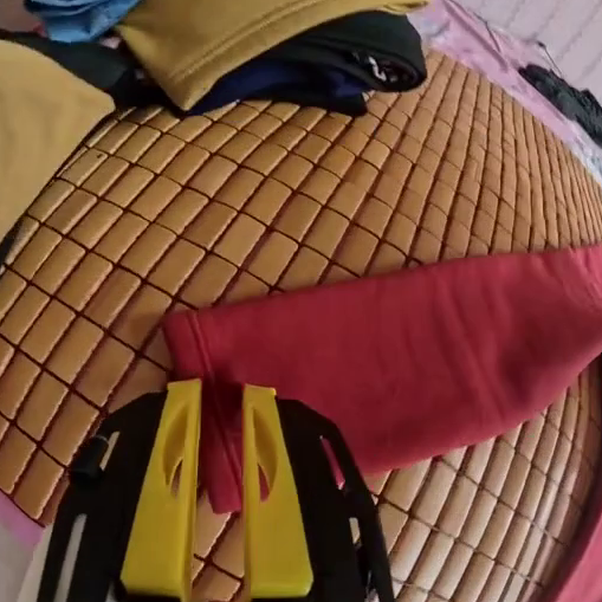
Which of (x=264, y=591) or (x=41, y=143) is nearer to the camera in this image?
(x=264, y=591)

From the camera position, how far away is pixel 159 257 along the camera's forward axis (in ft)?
0.705

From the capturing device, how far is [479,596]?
18.0 centimetres

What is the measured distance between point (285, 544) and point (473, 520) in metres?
0.226

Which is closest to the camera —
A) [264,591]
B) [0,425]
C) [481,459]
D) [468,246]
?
[264,591]

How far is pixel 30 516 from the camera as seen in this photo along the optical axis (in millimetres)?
123

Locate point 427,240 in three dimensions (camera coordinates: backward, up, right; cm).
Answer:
(-29.4, 5.6, 11.2)

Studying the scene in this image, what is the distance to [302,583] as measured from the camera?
0.167ft

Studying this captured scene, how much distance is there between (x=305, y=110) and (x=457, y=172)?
0.177 m

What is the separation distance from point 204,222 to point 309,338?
4.48 inches

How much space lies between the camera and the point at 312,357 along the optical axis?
0.651 feet

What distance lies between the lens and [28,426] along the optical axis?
0.476ft

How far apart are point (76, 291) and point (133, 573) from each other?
19.6 centimetres

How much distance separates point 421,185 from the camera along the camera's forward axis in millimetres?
330

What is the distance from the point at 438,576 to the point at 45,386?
30.2 cm

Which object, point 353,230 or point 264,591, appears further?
point 353,230

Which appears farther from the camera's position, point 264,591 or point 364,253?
point 364,253

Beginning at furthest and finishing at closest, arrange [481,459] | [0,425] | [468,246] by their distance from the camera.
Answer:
[468,246] → [481,459] → [0,425]

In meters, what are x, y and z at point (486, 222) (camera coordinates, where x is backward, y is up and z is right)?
(-0.337, 0.090, 0.199)

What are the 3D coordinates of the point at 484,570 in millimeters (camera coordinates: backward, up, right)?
(-190, -194, 161)

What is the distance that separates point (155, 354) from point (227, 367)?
0.155ft

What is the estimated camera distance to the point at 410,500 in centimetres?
19.5

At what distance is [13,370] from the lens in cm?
15.6
